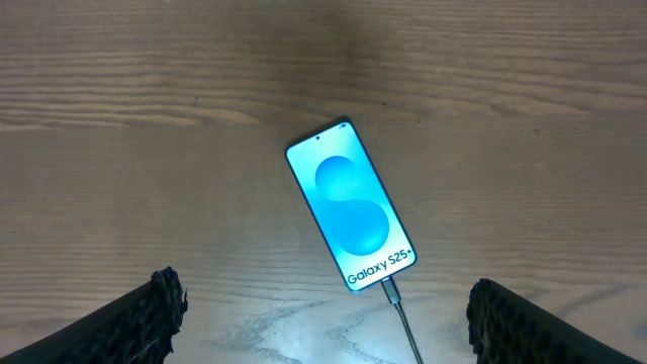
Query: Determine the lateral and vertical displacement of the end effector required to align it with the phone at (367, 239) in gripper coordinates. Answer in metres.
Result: It's 0.040 metres to the right and 0.119 metres down.
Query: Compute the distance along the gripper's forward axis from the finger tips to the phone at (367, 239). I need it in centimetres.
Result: I'd say 19.3 centimetres.
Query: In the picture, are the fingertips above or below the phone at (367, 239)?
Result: The fingertips appear below the phone at (367, 239) in the picture.
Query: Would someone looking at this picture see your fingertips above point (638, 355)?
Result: Yes.
